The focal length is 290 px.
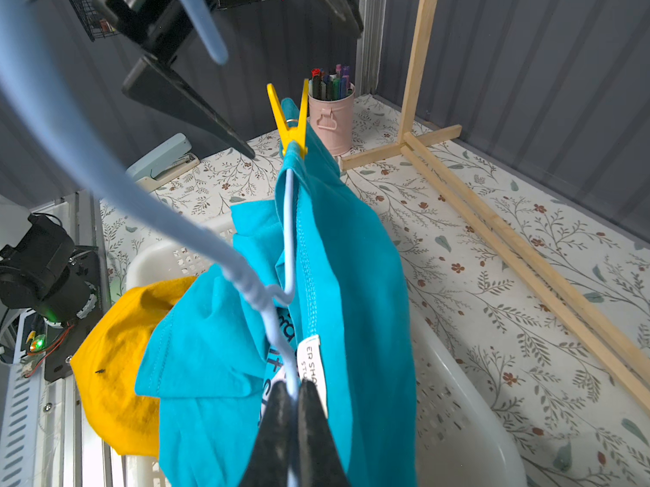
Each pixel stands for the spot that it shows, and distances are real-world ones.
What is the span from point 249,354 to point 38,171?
0.634m

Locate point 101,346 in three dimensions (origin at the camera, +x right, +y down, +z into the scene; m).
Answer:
(-0.196, 0.084, 0.237)

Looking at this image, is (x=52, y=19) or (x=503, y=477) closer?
(x=503, y=477)

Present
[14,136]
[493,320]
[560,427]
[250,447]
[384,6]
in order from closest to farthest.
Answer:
[250,447] < [560,427] < [493,320] < [14,136] < [384,6]

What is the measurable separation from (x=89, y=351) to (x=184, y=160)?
0.448 m

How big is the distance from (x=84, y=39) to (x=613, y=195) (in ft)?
2.942

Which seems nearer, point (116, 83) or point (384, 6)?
point (116, 83)

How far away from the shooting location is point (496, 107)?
0.580 m

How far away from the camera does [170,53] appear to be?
16.7 cm

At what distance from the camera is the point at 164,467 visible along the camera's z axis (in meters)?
0.181

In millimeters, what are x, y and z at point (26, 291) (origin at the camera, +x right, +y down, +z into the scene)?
(-343, 52, 300)

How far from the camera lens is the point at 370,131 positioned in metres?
0.676

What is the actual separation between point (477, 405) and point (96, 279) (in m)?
0.521

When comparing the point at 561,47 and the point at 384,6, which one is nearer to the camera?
the point at 561,47

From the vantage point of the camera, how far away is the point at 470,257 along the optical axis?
45.2 centimetres

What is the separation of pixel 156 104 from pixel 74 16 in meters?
0.504

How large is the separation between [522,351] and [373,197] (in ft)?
0.971

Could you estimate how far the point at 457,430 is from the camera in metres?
0.252

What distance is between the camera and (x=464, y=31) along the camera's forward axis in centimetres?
56.4

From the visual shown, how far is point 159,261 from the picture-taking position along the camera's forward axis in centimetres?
34.0

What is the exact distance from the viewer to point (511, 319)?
1.289ft

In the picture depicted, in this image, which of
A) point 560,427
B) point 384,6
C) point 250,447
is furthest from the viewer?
point 384,6

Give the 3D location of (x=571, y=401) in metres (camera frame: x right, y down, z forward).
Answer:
(0.257, 0.155, 0.336)
